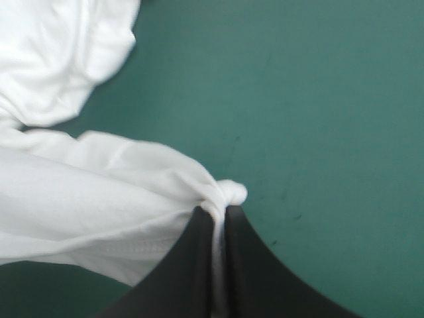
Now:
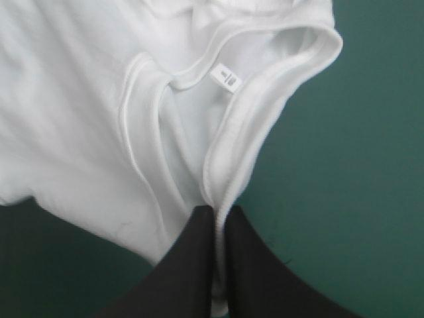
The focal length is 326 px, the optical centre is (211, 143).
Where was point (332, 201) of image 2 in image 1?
[342, 169]
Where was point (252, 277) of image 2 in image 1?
on the gripper
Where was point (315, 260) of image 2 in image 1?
[323, 223]
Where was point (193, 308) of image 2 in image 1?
on the gripper
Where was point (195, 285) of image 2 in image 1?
on the gripper
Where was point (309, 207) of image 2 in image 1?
[320, 173]
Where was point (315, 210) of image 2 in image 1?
[326, 176]
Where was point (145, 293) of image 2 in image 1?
on the gripper
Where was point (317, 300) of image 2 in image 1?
on the gripper
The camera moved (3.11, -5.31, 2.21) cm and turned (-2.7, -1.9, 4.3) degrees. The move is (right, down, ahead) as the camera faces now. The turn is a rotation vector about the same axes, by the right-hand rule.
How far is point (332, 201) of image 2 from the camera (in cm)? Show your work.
Same point in image 1: (342, 169)
Lens distortion: small
Without the rotation = (342, 169) rotated by (2.7, 1.9, -4.3) degrees = (355, 143)
Shift in y = 143 - 201 = -58 px
Pixels from centre = 143 - 143 = 0 px
Depth = (focal length * move down - pixels from centre * move ahead) / shift = (326 * (-5.31) - 0 * 2.21) / (-58) = (-1731.06 - 0) / (-58) = -1731.06 / (-58) = 29.8 cm
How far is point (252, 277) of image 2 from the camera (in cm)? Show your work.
Same point in image 1: it moves with the camera, so can't triangulate
Estimated depth ~ 7.5 cm
